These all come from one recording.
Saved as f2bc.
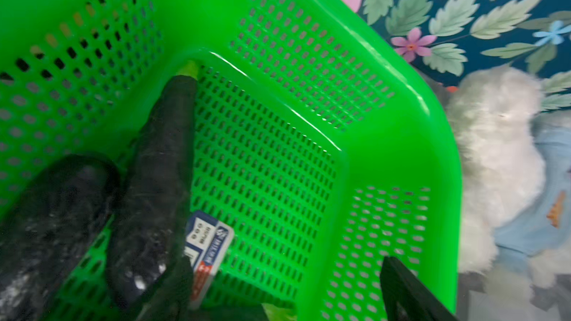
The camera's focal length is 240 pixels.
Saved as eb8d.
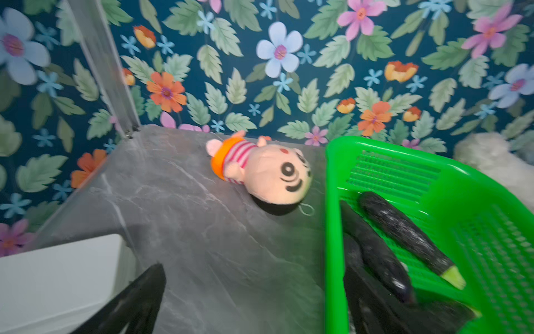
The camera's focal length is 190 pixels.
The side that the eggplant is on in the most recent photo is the right.
